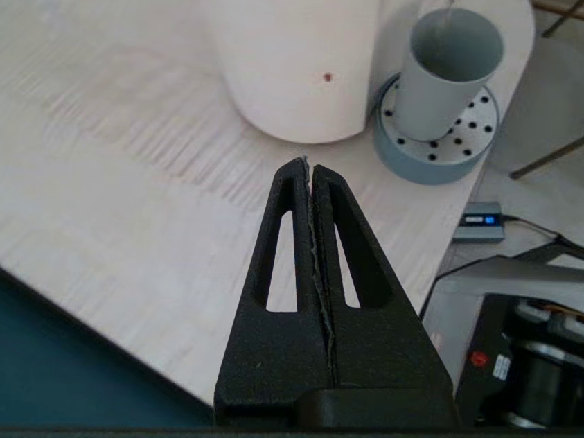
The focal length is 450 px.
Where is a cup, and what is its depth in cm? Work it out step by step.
Location: (455, 48)
Endpoints: (395, 123), (480, 15)
Size in pixels = √((480 − 395)² + (123 − 15)²) = 137 px
Real size ≈ 11.5 cm
Depth = focal length × real size ÷ size in pixels = 450 × 11.5 ÷ 137 = 37.8 cm
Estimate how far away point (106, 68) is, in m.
0.60
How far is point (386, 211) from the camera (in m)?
0.48
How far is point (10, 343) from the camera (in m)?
0.77
